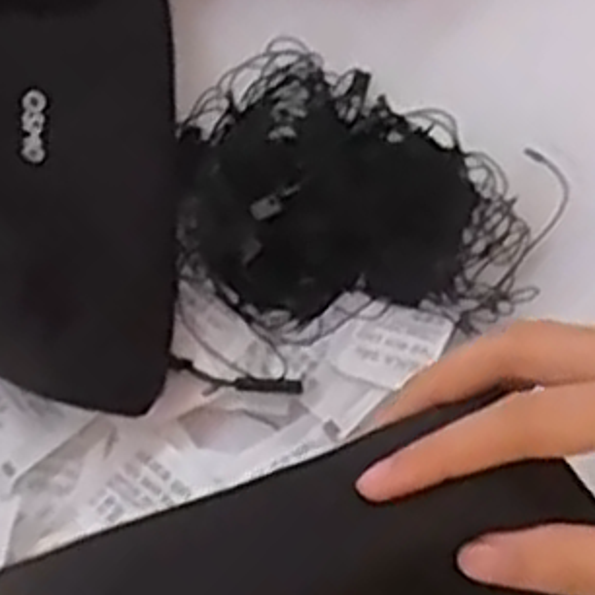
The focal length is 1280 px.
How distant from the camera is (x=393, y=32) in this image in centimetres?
54.8

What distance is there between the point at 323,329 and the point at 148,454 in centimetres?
7.4

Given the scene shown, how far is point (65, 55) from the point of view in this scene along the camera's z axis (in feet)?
1.528

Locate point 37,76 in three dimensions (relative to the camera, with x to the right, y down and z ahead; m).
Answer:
(-0.089, -0.076, 0.458)

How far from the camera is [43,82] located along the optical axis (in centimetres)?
45.8

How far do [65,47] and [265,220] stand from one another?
0.095 meters

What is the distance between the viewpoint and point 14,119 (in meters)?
0.448

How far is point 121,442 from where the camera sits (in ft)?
1.446

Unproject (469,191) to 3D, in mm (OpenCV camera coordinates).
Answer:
(62, -38, 466)

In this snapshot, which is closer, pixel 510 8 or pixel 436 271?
pixel 436 271

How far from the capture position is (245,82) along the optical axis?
0.488 metres

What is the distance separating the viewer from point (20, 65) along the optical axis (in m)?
0.456

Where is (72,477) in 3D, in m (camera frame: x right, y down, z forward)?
(-0.076, 0.061, 0.435)

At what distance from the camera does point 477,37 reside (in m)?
0.548

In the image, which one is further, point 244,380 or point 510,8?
point 510,8

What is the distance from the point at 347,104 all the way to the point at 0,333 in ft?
0.511

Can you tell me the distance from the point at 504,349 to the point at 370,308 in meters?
0.095

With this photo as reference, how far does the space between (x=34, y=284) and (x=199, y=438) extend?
77mm

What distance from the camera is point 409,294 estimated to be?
449 millimetres

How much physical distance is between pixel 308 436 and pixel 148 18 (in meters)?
0.170
